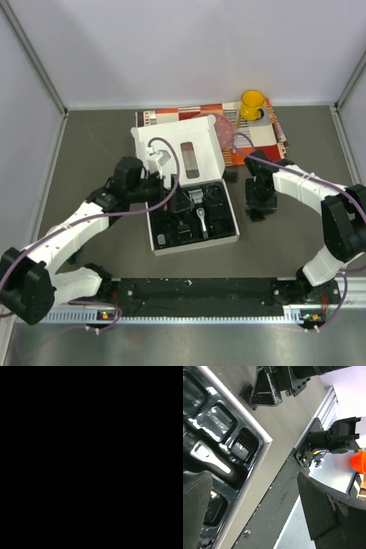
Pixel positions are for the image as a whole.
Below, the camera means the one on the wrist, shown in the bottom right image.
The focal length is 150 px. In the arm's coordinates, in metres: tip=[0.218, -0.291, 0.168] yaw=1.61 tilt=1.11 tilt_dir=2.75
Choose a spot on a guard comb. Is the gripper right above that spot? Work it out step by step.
Guard comb: pixel (243, 442)
Where the gripper would land: (200, 473)
Gap right in the picture ≈ 0.059 m
Gap up in the picture ≈ 0.056 m
Picture right, in the arm's axes = (cos(yaw), sin(yaw)) = (cos(1.61), sin(1.61)) = (-0.039, 0.999)
Picture up, in the arm's axes = (-sin(yaw), cos(yaw)) = (-0.999, -0.039)
Move = gap right * picture right + gap up * picture up = 0.059 * (-0.039, 0.999) + 0.056 * (-0.999, -0.039) = (-0.058, 0.057) m
Target = tip + move = (0.218, -0.291) + (-0.058, 0.057) = (0.160, -0.234) m
Distance to move = sqrt((-0.058)^2 + 0.057^2) = 0.081 m
Lined up (within 0.02 m)? 0.081 >= 0.02, so no
